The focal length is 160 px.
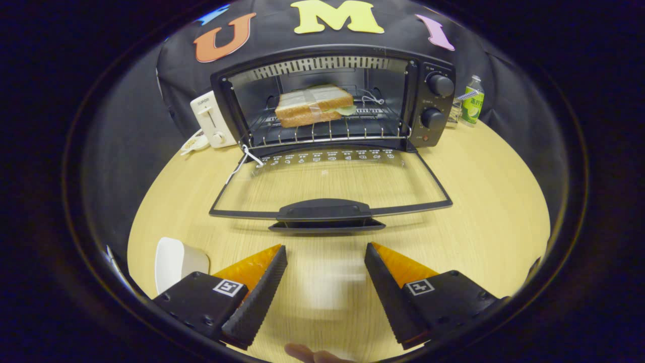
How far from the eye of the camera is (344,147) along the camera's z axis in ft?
0.82

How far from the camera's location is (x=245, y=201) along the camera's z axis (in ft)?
0.69

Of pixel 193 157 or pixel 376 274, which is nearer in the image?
pixel 376 274

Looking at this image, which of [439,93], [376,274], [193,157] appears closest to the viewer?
[376,274]

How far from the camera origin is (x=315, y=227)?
0.504ft

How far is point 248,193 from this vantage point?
22.1 centimetres

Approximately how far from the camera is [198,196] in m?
0.23

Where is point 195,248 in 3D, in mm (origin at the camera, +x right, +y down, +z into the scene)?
(-188, 98, 163)

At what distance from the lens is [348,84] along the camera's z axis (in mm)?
309

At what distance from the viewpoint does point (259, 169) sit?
25.6 centimetres

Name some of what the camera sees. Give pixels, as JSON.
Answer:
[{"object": "green bottle", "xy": [472, 101]}, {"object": "bench", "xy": [478, 202]}, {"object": "toaster oven", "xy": [332, 101]}, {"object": "wrapped sandwich", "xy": [313, 105]}, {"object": "white dish", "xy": [176, 261]}, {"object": "white string", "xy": [258, 160]}]

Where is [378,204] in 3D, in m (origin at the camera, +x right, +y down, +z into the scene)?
(0.061, 0.023, 0.189)

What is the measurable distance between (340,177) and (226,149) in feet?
0.96

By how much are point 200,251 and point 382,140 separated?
0.32 meters

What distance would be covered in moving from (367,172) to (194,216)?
0.935 ft

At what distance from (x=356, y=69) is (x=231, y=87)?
275 millimetres

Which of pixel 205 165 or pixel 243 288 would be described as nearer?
pixel 243 288

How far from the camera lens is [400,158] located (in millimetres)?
238
